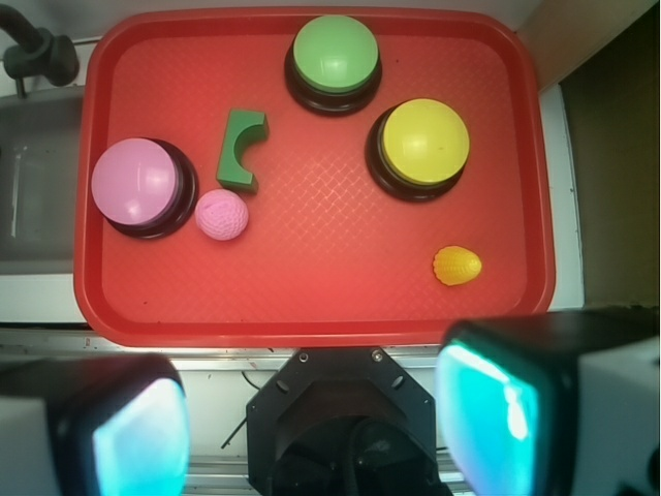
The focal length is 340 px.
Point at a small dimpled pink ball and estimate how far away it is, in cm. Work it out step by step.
Position in the image: (222, 216)
Opposite edges: (202, 196), (240, 234)
Size in the image = √((240 - 202)² + (234 - 196)²) = 54 px
True size ≈ 4.1 cm
Depth = focal length · true size / size in the image = 340 · 4.1 / 54 = 25.8 cm
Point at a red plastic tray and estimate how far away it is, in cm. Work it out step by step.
Position in the image: (311, 311)
Opposite edges: (79, 180), (546, 172)
Size in the image = √((546 - 79)² + (180 - 172)²) = 467 px
True size ≈ 40.5 cm
Depth = focal length · true size / size in the image = 340 · 40.5 / 467 = 29.5 cm
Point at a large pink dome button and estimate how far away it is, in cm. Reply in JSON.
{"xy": [137, 183], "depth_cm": 26.1}
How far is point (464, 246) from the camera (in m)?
0.295
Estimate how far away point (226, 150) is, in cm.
26.5
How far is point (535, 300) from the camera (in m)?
0.283
